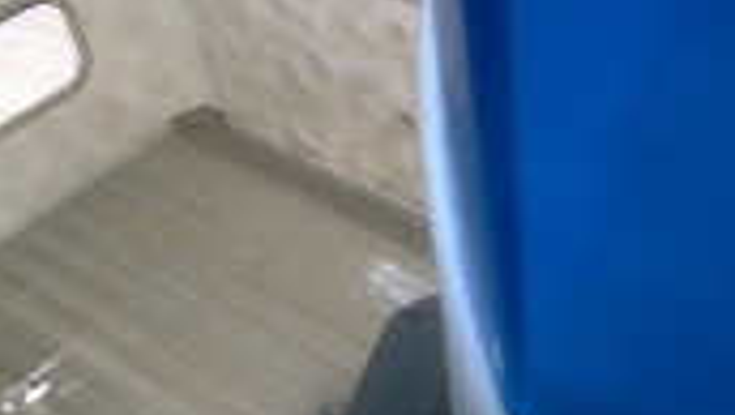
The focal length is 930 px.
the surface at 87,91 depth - 31.0 cm
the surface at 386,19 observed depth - 26.2 cm
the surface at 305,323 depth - 26.9 cm
